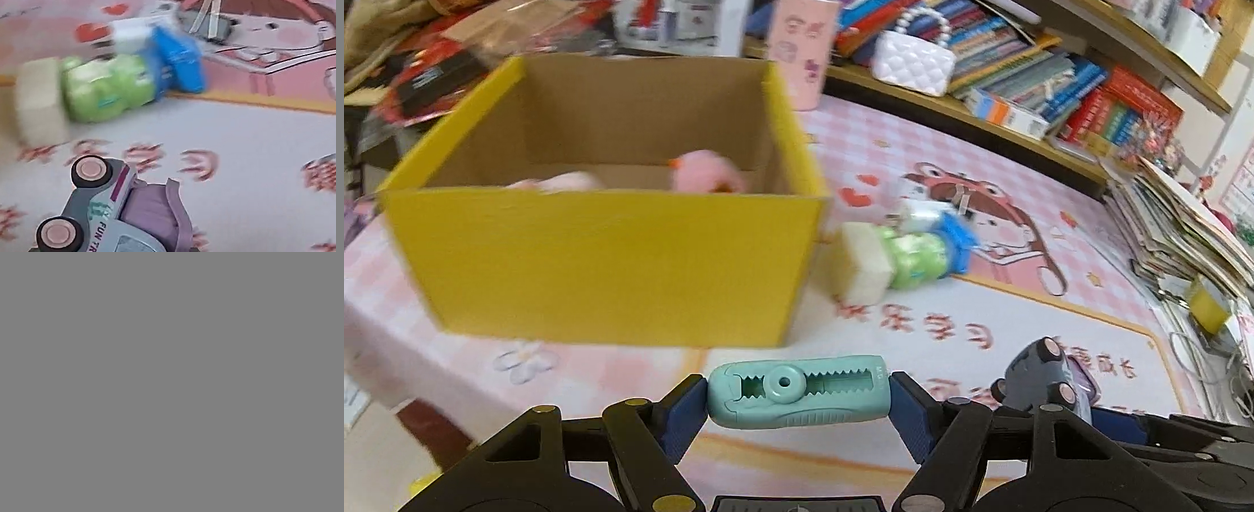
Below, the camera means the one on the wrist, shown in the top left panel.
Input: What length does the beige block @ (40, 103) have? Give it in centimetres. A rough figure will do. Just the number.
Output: 6
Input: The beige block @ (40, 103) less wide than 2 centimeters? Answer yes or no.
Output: No.
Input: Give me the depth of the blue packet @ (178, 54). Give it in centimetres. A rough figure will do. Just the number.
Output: 31
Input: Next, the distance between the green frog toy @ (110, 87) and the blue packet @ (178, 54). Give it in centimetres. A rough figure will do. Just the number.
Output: 6
